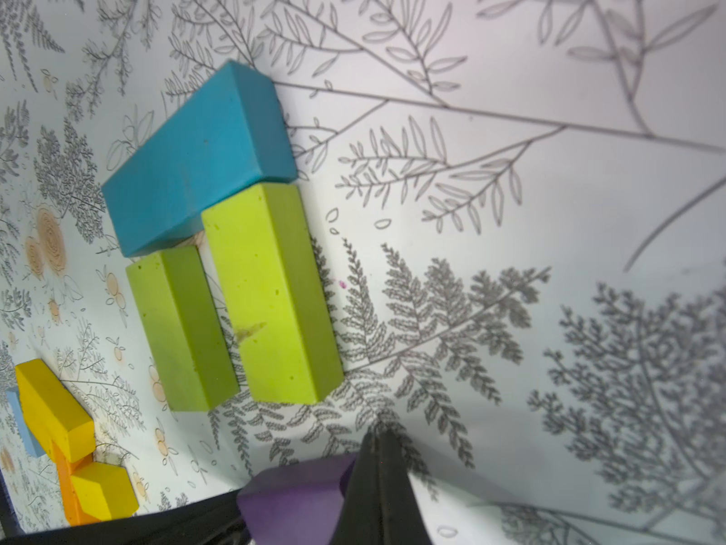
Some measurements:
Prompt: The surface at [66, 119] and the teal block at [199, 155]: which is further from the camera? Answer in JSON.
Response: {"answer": "surface at [66, 119]"}

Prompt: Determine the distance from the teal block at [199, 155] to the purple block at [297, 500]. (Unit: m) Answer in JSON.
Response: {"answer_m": 0.105}

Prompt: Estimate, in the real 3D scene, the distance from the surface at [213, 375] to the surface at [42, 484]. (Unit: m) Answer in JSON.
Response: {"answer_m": 0.426}

